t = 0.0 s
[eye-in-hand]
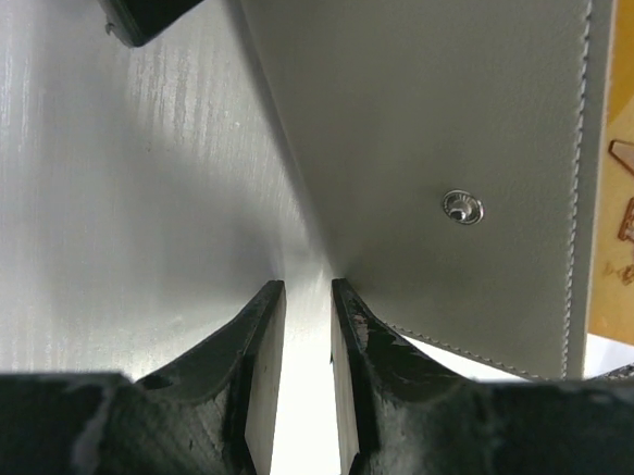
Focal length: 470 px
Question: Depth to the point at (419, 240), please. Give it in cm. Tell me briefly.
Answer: I'd say 12.0 cm.

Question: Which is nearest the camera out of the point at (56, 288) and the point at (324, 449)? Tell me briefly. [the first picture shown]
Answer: It's the point at (56, 288).

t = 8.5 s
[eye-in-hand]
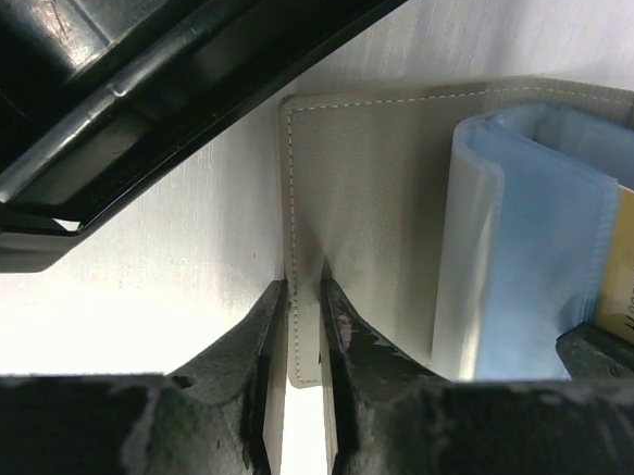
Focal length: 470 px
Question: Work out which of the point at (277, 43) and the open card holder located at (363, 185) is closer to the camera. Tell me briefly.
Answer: Looks like the point at (277, 43).

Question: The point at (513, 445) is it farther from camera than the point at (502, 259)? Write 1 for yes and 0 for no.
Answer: 0

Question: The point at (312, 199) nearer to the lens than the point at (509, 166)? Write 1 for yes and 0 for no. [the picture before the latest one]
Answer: 0

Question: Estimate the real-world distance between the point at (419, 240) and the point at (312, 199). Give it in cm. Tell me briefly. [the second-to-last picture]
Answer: Estimated: 3.7 cm.

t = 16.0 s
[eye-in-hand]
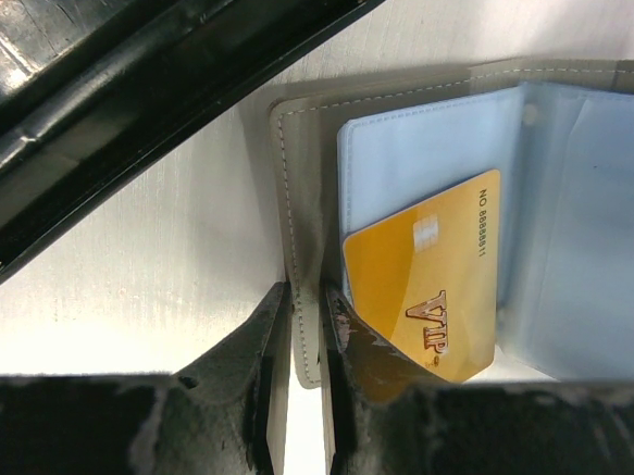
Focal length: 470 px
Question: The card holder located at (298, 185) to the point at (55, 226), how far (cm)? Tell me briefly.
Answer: About 6.4 cm, straight-line.

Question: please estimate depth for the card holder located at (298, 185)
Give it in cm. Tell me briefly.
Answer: It's 13.3 cm away.

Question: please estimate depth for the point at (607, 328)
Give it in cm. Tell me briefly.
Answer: It's about 14.5 cm away.

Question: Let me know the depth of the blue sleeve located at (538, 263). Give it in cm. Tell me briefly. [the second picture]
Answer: Somewhere near 10.6 cm.

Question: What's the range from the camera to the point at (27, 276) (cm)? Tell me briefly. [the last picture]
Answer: 12.7 cm.

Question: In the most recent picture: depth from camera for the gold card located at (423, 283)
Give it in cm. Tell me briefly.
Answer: I'd say 14.6 cm.

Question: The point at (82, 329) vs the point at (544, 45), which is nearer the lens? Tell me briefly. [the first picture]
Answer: The point at (544, 45) sits closer.

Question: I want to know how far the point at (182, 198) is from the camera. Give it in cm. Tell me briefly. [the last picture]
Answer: Around 12.8 cm.

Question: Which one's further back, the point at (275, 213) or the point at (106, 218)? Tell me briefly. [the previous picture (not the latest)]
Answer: The point at (275, 213) is deeper.

